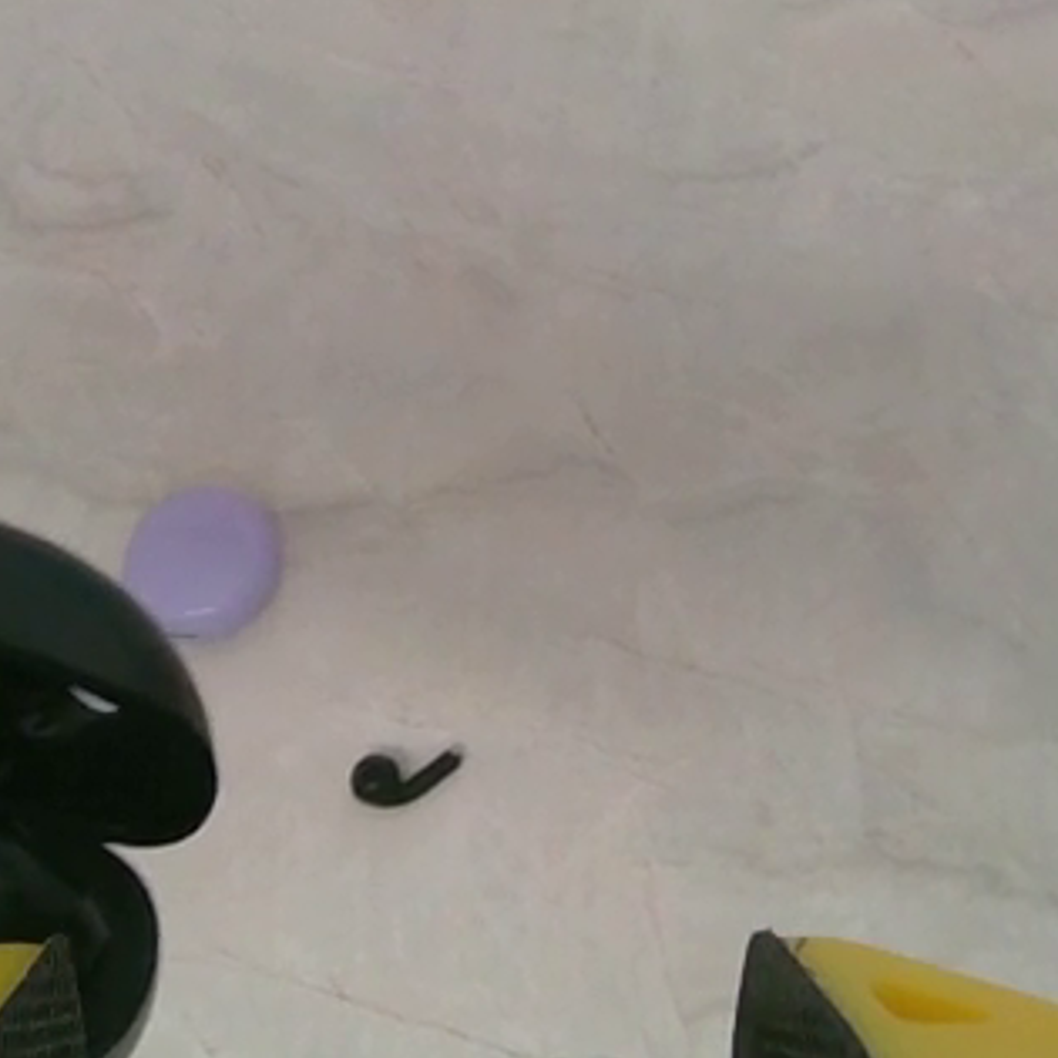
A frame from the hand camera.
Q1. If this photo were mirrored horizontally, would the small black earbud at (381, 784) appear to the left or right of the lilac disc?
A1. left

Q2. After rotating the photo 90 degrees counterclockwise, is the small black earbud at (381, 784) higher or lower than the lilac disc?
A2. higher

